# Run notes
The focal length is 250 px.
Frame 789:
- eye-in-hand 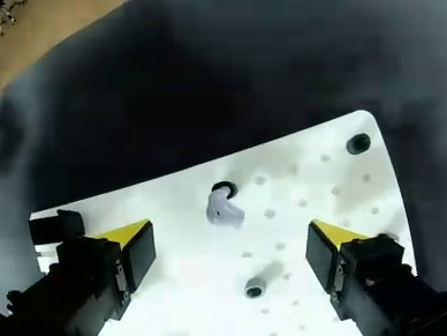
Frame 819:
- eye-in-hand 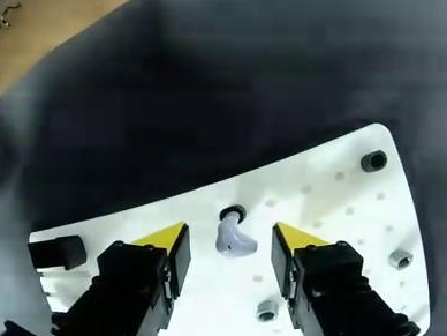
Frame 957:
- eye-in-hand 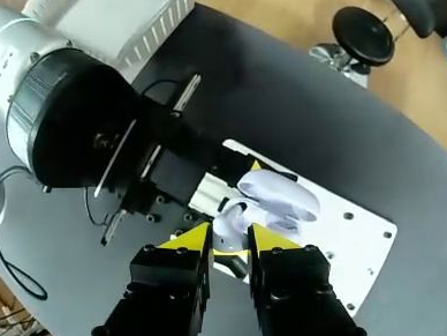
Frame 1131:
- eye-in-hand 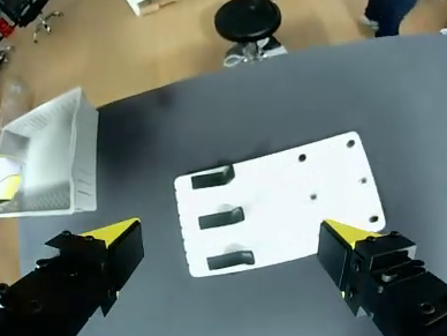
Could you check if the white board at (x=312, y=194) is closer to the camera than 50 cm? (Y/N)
Y.
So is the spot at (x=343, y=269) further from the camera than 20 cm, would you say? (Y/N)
N.
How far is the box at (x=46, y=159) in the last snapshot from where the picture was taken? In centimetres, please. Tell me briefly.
Roughly 48.5 cm from the viewpoint.
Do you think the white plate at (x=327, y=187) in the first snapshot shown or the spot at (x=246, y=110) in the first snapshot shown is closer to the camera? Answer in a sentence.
That's the white plate at (x=327, y=187) in the first snapshot shown.
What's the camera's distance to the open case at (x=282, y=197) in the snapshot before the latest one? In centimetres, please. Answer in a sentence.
It's roughly 12.6 cm from the lens.
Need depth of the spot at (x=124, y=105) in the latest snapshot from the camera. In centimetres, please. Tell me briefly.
46.3 cm.
